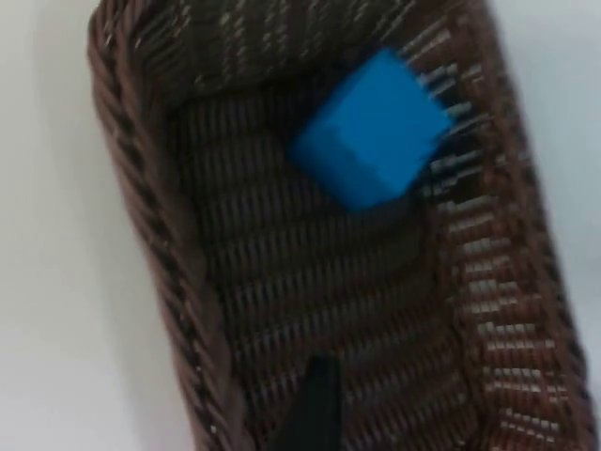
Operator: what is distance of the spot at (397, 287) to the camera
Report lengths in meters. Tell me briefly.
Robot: The spot at (397, 287) has a depth from the camera of 0.334m.
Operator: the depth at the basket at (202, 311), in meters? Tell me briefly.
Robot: The basket at (202, 311) appears at a camera distance of 0.246m.
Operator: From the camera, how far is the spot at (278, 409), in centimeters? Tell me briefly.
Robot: In this image, the depth of the spot at (278, 409) is roughly 30.2cm.
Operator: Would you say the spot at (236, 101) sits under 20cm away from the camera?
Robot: No
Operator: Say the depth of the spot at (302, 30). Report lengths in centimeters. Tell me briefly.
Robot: The depth of the spot at (302, 30) is 28.4cm.
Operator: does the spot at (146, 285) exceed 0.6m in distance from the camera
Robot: No
